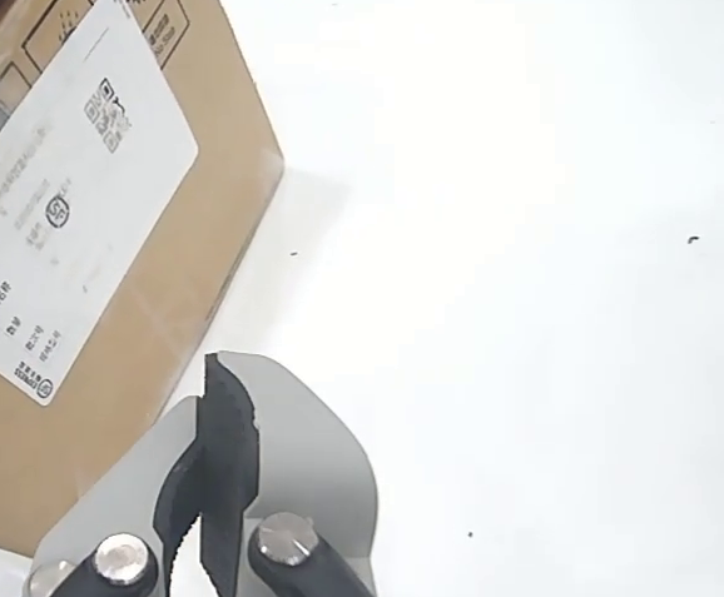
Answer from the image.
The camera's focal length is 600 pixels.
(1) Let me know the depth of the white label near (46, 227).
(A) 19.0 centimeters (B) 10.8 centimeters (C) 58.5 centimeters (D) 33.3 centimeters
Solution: (A)
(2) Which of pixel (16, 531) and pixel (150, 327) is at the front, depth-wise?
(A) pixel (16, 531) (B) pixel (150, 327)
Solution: (A)
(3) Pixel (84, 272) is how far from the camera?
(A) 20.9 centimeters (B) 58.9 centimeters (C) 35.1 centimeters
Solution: (A)
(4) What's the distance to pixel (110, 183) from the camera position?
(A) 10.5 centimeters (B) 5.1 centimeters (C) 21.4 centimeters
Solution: (C)
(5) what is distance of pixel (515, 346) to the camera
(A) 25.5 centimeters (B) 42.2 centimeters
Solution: (A)
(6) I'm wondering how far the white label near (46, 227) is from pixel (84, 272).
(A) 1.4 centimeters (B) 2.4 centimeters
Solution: (B)
